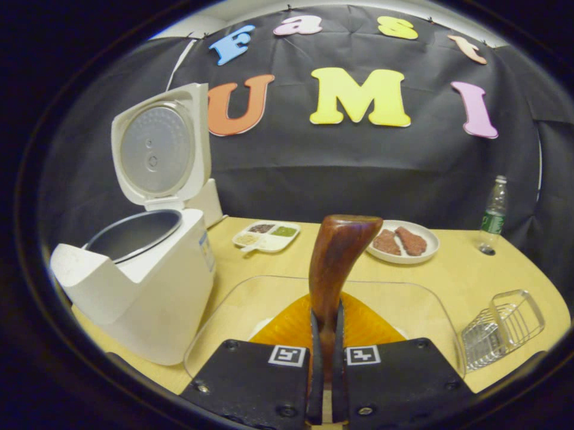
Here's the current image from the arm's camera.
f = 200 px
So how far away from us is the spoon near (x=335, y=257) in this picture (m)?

0.084 m.

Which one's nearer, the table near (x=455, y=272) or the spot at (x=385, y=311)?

The spot at (x=385, y=311).

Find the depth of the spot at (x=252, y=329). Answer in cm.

21.6 cm.

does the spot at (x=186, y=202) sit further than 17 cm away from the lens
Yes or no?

Yes.

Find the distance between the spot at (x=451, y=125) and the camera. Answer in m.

0.409 m.

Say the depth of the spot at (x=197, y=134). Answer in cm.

23.1 cm.

